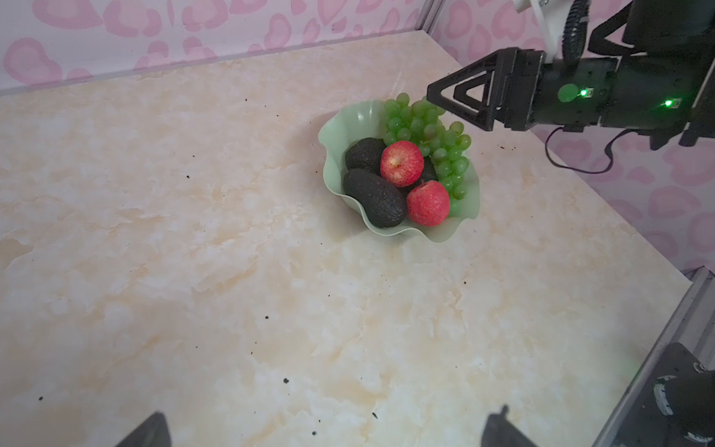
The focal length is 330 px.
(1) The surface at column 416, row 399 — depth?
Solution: 34.1 cm
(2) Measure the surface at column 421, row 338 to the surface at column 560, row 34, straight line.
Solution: 30.9 cm
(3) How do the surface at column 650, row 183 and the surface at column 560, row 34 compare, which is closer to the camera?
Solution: The surface at column 560, row 34
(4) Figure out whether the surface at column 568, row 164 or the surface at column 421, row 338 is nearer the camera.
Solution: The surface at column 421, row 338
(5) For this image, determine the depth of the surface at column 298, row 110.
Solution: 53.1 cm
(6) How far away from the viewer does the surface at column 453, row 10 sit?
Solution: 81.6 cm
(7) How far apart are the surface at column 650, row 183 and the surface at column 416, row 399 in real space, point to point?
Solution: 61.7 cm
